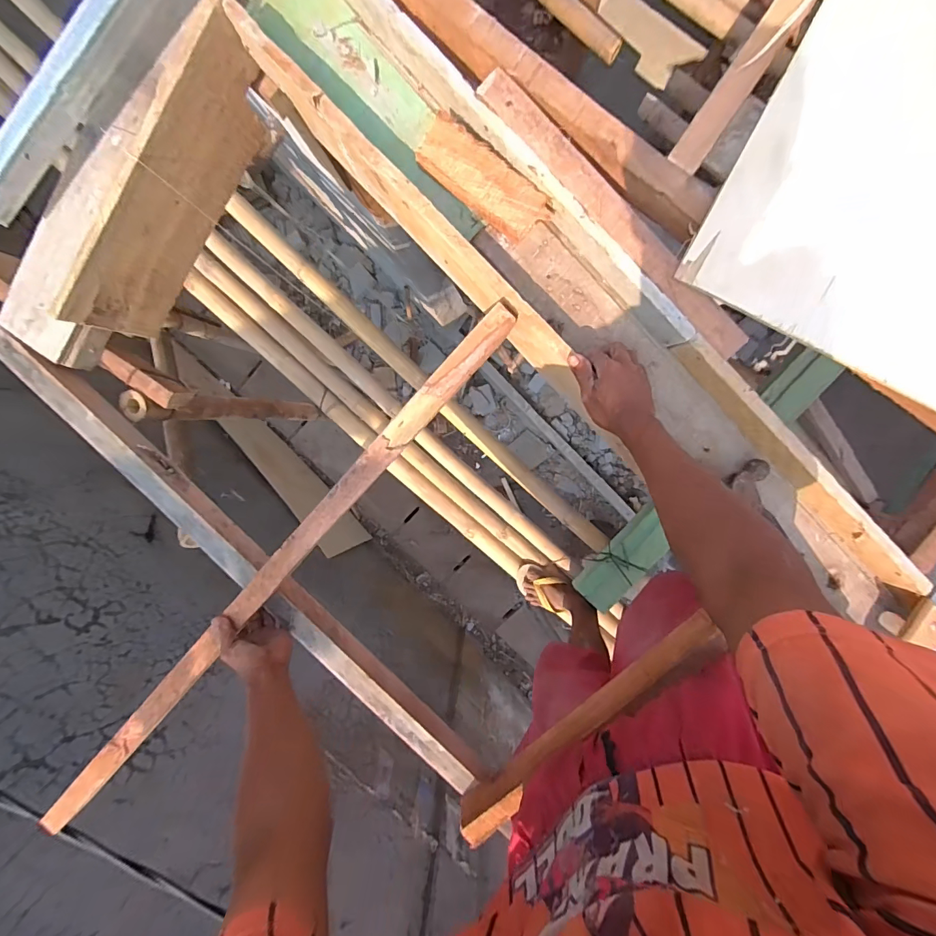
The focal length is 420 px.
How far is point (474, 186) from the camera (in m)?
0.529
